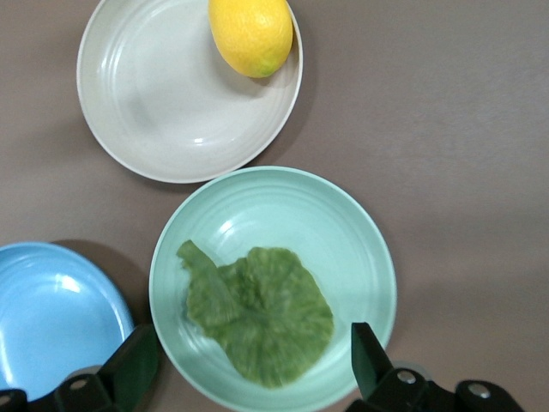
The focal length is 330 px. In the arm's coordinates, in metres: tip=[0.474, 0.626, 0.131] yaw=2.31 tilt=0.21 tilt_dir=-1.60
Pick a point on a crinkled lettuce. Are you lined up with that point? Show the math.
Crinkled lettuce: pixel (262, 305)
Spot straight below the gripper: (282, 285)
Error right in the picture ≈ -0.016 m
Error up in the picture ≈ -0.016 m
Picture right, in the arm's axes = (cos(yaw), sin(yaw)) = (cos(2.31), sin(2.31)) = (-0.674, 0.739)
Picture up, in the arm's axes = (-sin(yaw), cos(yaw)) = (-0.739, -0.674)
Move = error right × picture right + error up × picture up = -0.016 × (-0.674, 0.739) + (-0.016) × (-0.739, -0.674) = (0.023, -0.001) m
Target = tip + move = (0.474, 0.626) + (0.023, -0.001) = (0.497, 0.625) m
Distance to move = √(0.023² + (-0.001)²) = 0.023 m
Lined up (within 0.02 m)? 0.023 ≥ 0.02, so no
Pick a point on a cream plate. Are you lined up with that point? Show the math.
Cream plate: pixel (168, 109)
Spot straight below the gripper: (282, 285)
Error right in the picture ≈ -0.102 m
Error up in the picture ≈ 0.152 m
Picture right, in the arm's axes = (cos(yaw), sin(yaw)) = (cos(2.31), sin(2.31)) = (-0.674, 0.739)
Picture up, in the arm's axes = (-sin(yaw), cos(yaw)) = (-0.739, -0.674)
Move = error right × picture right + error up × picture up = -0.102 × (-0.674, 0.739) + 0.152 × (-0.739, -0.674) = (-0.044, -0.178) m
Target = tip + move = (0.474, 0.626) + (-0.044, -0.178) = (0.430, 0.448) m
Distance to move = √((-0.044)² + (-0.178)²) = 0.183 m
Lined up (within 0.02 m)? 0.183 ≥ 0.02, so no
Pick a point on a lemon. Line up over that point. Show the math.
Lemon: pixel (252, 30)
Spot straight below the gripper: (282, 285)
Error right in the picture ≈ -0.014 m
Error up in the picture ≈ 0.187 m
Picture right, in the arm's axes = (cos(yaw), sin(yaw)) = (cos(2.31), sin(2.31)) = (-0.674, 0.739)
Picture up, in the arm's axes = (-sin(yaw), cos(yaw)) = (-0.739, -0.674)
Move = error right × picture right + error up × picture up = -0.014 × (-0.674, 0.739) + 0.187 × (-0.739, -0.674) = (-0.129, -0.136) m
Target = tip + move = (0.474, 0.626) + (-0.129, -0.136) = (0.345, 0.490) m
Distance to move = √((-0.129)² + (-0.136)²) = 0.187 m
Lined up to begin with (within 0.02 m)? 0.187 ≥ 0.02, so no
